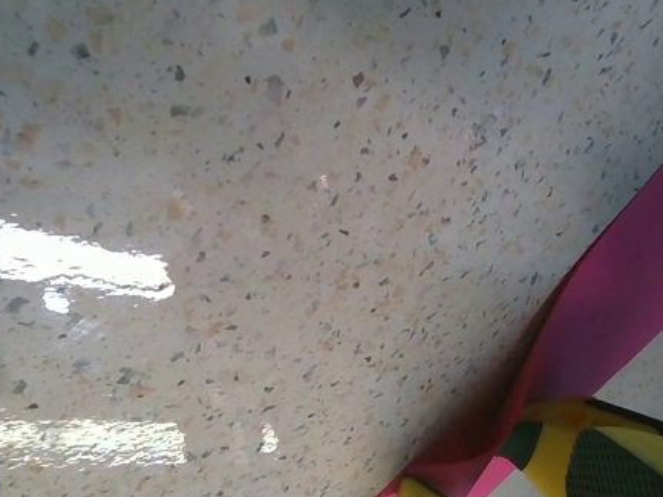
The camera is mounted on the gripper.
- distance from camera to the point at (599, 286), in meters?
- 0.224 m
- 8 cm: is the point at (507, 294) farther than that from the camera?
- yep
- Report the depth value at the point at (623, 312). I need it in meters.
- 0.255 m
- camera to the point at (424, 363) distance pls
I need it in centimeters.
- 18.1 cm
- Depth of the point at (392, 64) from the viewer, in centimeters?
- 10.8 cm
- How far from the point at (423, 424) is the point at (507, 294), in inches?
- 2.1 in
